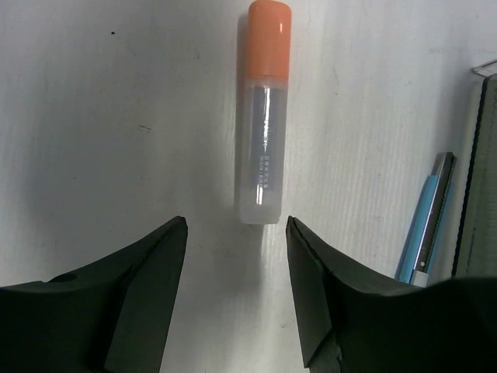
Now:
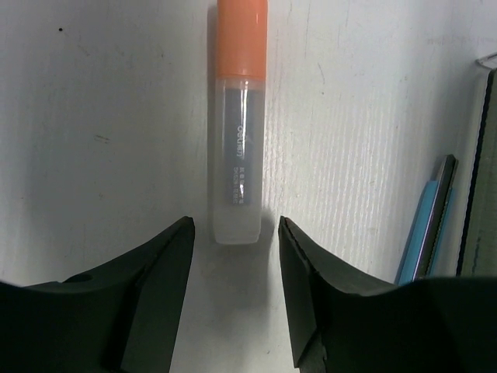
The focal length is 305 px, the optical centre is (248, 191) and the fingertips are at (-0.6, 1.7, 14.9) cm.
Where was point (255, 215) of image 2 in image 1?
[277, 199]
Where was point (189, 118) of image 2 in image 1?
[219, 113]
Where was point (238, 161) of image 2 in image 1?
[262, 151]
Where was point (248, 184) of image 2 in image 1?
[271, 171]
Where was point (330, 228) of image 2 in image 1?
[341, 214]
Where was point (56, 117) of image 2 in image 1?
[106, 108]
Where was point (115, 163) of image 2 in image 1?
[155, 150]
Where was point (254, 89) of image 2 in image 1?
[278, 88]
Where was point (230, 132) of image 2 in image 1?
[257, 125]
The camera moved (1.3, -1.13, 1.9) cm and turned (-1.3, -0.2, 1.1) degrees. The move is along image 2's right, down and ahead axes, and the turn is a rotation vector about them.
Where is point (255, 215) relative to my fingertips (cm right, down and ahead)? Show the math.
Same point in image 1: (277, 199)
Lens distortion: small
Without the rotation = (277, 199) rotated by (1.3, 0.2, -1.1) degrees = (278, 192)
Disparity in x = 278 - 255 = 23 px
Pixels from centre = 278 - 248 = 30 px
Depth = (focal length × move right - pixels from centre × move ahead) / disparity = (305 × 1.3 - 30 × 1.9) / 23 = (396.5 - 57) / 23 = 339.5 / 23 = 14.8 cm
Right of the camera = (x - centre x) × depth / focal length = (255 - 248) × 14.8 / 305 = 0.3 cm
Down from the camera = (y - centre y) × depth / focal length = (215 - 191) × 14.8 / 305 = 1.2 cm
Offset = (right, down, depth) - fingertips = (0.3, 1.2, 14.8) - (-0.6, 1.7, 14.9) = (0.9, -0.5, -0.1) cm
Between the fingers? yes
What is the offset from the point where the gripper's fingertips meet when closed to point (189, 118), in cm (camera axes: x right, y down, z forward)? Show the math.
Same point in image 1: (219, 113)
Lens distortion: small
Without the rotation = (219, 113) rotated by (1.3, 0.2, -1.1) degrees = (218, 106)
Disparity in x = 218 - 189 = 29 px
Pixels from centre = 218 - 248 = -30 px
Depth = (focal length × move right - pixels from centre × move ahead) / disparity = (305 × 1.3 - (-30) × 1.9) / 29 = (396.5 - (-57)) / 29 = 453.5 / 29 = 15.6 cm
Right of the camera = (x - centre x) × depth / focal length = (189 - 248) × 15.6 / 305 = -3.0 cm
Down from the camera = (y - centre y) × depth / focal length = (118 - 191) × 15.6 / 305 = -3.7 cm
Offset = (right, down, depth) - fingertips = (-3.0, -3.7, 15.6) - (-0.6, 1.7, 14.9) = (-2.4, -5.4, 0.7) cm
Between the fingers? no
